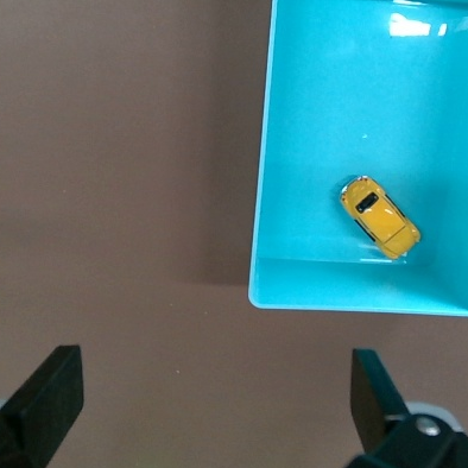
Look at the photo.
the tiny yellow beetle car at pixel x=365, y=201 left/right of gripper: Right.
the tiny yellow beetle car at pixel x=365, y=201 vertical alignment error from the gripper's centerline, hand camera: Up: 1.0 cm.
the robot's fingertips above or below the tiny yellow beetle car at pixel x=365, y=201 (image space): Below.
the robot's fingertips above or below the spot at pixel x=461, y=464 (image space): Above.
